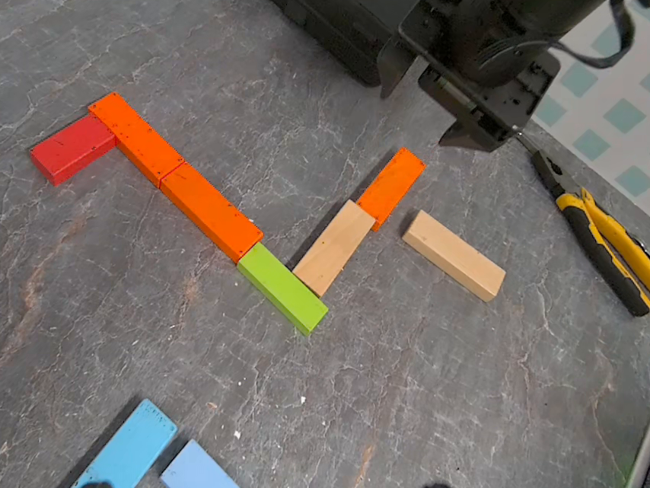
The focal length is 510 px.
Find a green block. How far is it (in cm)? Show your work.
Pixel: (275, 281)
Endpoints: (247, 252), (317, 323)
Size in the image = √((317 − 247)² + (323 − 252)²) = 100 px
True size ≈ 7.4 cm
Distance = focal length × true size / size in the image = 510 × 7.4 / 100 = 37.7 cm
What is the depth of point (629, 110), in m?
0.547
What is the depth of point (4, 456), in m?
0.308
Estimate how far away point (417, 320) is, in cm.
41.8
